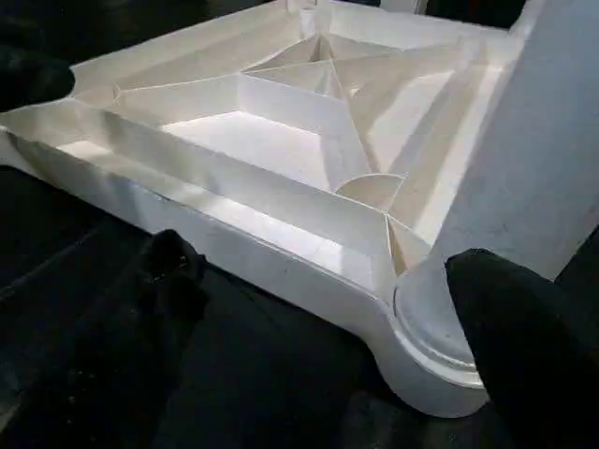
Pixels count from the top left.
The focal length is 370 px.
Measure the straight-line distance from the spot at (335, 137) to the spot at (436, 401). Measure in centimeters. Just about 22.6cm.
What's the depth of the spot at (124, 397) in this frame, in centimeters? Around 6.4cm.
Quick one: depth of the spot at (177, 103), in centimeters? It's about 32.8cm away.
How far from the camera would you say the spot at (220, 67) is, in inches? It's about 16.2in away.
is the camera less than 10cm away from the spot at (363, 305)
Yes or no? no
